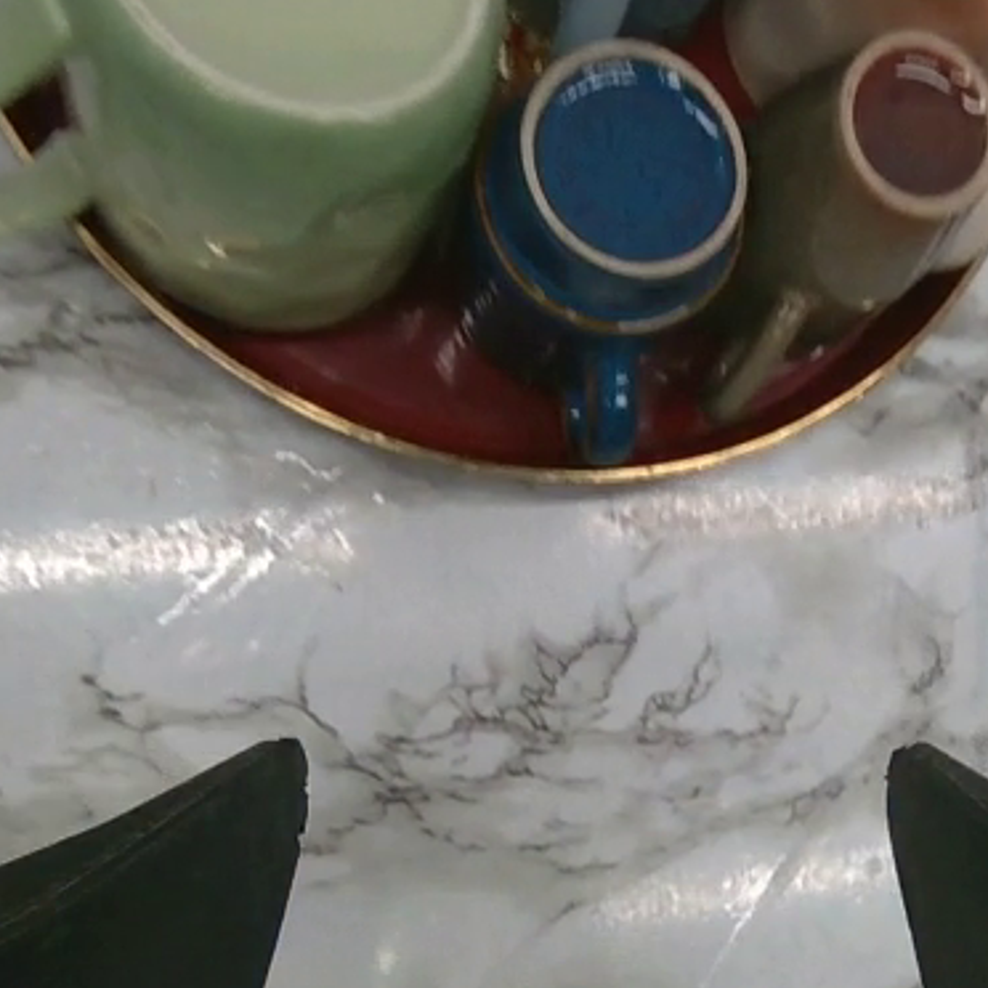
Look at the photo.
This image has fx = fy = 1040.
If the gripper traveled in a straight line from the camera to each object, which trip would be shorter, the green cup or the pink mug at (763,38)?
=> the green cup
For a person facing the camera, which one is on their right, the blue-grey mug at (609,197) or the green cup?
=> the green cup
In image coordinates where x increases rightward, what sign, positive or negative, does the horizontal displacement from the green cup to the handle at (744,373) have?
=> positive
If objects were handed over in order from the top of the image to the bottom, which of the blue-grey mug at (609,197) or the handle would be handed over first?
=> the blue-grey mug
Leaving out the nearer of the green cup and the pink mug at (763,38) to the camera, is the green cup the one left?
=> no
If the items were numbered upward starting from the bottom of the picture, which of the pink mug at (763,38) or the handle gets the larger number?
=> the pink mug
